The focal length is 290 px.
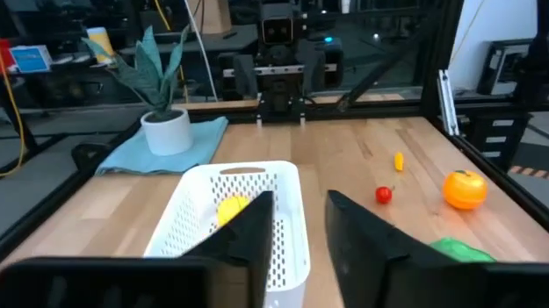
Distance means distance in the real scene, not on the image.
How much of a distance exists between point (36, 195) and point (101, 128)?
1070mm

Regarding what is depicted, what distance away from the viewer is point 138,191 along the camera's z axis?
1.568 feet

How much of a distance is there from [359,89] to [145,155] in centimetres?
48.8

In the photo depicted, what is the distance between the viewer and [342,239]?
88 mm

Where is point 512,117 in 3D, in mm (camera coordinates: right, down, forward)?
(563, -87, 666)

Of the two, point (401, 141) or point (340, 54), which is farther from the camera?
point (401, 141)

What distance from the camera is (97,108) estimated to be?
3.265 metres

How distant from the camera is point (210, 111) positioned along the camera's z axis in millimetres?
757

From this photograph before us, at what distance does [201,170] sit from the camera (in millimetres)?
377

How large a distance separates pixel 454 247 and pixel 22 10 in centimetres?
416.9

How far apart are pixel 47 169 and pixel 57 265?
262.4cm

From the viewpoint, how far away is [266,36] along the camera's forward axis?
0.418 m

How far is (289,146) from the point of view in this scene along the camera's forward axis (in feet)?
1.943

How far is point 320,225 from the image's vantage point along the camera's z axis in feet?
1.272

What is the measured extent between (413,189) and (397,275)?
0.431 meters

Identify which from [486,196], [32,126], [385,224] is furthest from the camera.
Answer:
[32,126]

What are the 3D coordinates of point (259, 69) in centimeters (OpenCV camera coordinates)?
(-2.3, -12.7, 43.0)

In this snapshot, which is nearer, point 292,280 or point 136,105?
point 292,280

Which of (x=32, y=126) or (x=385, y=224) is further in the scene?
(x=32, y=126)

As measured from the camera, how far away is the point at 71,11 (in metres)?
2.931

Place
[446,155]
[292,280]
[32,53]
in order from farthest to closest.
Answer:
[32,53] > [446,155] > [292,280]

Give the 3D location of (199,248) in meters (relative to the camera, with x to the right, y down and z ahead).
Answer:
(-0.017, 0.022, 0.065)

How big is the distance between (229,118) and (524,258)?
0.595m
